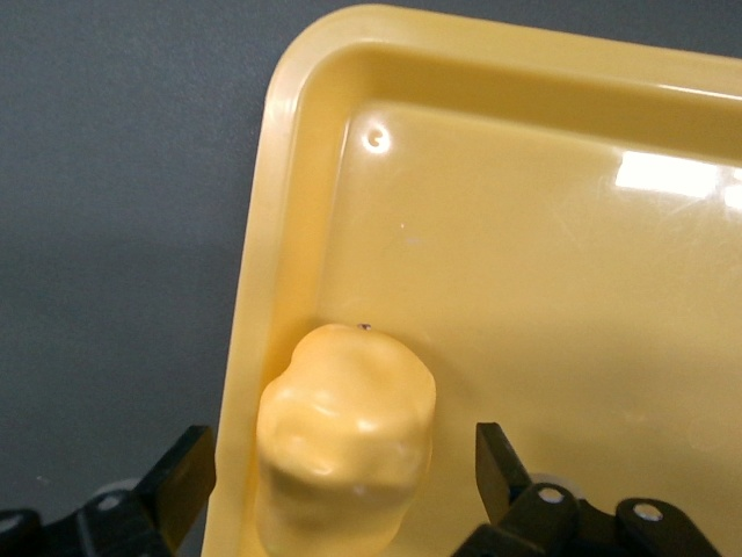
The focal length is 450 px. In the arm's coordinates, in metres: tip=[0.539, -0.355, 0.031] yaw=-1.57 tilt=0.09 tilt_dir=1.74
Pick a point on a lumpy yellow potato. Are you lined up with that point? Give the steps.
Lumpy yellow potato: at (346, 436)
Where the gripper would land: (346, 453)
Gap right in the picture ≈ 0.003 m
Gap up in the picture ≈ 0.013 m
Picture right, in the arm's axes = (cos(yaw), sin(yaw)) = (cos(-1.57), sin(-1.57)) = (0.001, -1.000)
Picture up, in the arm's axes = (-sin(yaw), cos(yaw)) = (1.000, 0.001)
Move = gap right × picture right + gap up × picture up = 0.003 × (0.001, -1.000) + 0.013 × (1.000, 0.001) = (0.013, -0.003) m
Goal = tip + move = (0.539, -0.355) + (0.013, -0.003) = (0.552, -0.358) m
Length of the move = √(0.013² + (-0.003)²) = 0.013 m
Lined up (within 0.02 m)? 0.013 < 0.02, so yes
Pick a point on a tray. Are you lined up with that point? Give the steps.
Tray: at (522, 290)
Where the gripper would land: (346, 453)
Gap right in the picture ≈ 0.070 m
Gap up in the picture ≈ 0.056 m
Picture right, in the arm's axes = (cos(yaw), sin(yaw)) = (cos(-1.57), sin(-1.57)) = (0.001, -1.000)
Picture up, in the arm's axes = (-sin(yaw), cos(yaw)) = (1.000, 0.001)
Move = gap right × picture right + gap up × picture up = 0.070 × (0.001, -1.000) + 0.056 × (1.000, 0.001) = (0.056, -0.070) m
Goal = tip + move = (0.539, -0.355) + (0.056, -0.070) = (0.595, -0.425) m
Length of the move = √(0.056² + (-0.070)²) = 0.090 m
Lined up (within 0.02 m)? 0.090 ≥ 0.02, so no
